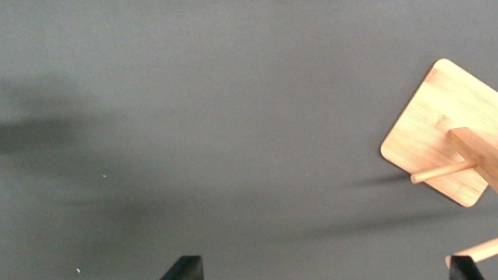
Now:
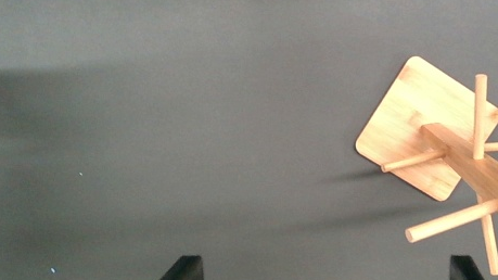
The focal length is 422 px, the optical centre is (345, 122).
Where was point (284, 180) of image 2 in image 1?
[307, 184]
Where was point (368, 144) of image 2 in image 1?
[393, 149]
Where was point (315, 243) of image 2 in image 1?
[338, 248]
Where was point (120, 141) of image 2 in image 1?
[143, 144]
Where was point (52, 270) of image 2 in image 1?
[77, 271]
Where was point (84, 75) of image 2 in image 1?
[106, 77]
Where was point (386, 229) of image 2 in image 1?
[411, 235]
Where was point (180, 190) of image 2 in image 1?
[202, 193]
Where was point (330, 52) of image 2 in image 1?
[355, 54]
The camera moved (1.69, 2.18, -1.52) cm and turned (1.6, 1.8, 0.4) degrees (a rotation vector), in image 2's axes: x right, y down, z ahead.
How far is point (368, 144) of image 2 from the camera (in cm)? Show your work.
Match in image 1: (393, 149)
Lens distortion: small
Corrected for the turn = (393, 149) rotated by (-1.6, -1.8, -0.4) degrees = (380, 160)
Disparity in y = 160 - 144 = 16 px
Pixels from centre = 160 - 122 = 38 px
Depth = (focal length * move down - pixels from centre * move ahead) / disparity = (422 * 2.18 - 38 * (-1.52)) / 16 = (919.96 - (-57.76)) / 16 = 977.72 / 16 = 61.1 cm
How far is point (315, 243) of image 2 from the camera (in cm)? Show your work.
Match in image 1: (338, 248)
Lens distortion: small
Corrected for the turn = (338, 248) rotated by (-1.6, -1.8, -0.4) degrees = (326, 261)
Disparity in y = 261 - 243 = 18 px
Pixels from centre = 261 - 122 = 139 px
Depth = (focal length * move down - pixels from centre * move ahead) / disparity = (422 * 2.18 - 139 * (-1.52)) / 18 = (919.96 - (-211.28)) / 18 = 1131.24 / 18 = 62.8 cm
